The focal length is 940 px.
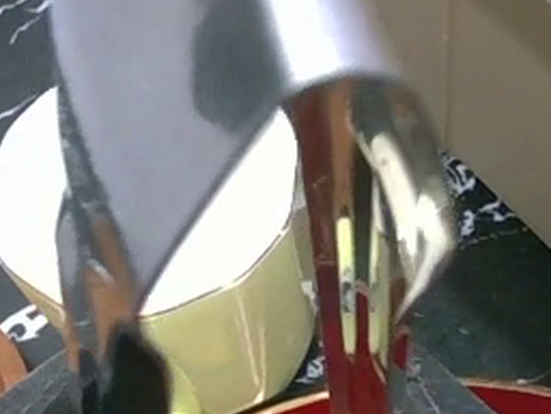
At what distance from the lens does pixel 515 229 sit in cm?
35.0

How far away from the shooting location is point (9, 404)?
113 mm

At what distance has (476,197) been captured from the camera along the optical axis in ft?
1.18

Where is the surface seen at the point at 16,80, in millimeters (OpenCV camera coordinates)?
(-116, -56, 425)

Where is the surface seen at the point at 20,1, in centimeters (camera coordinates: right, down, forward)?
(-12.2, -9.8, 45.3)

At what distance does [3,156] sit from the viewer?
25.3cm

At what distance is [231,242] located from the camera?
0.753ft

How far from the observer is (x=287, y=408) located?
294 millimetres

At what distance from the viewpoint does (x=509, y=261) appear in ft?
1.12

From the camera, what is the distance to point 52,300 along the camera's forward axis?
228 millimetres

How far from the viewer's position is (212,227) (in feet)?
0.76
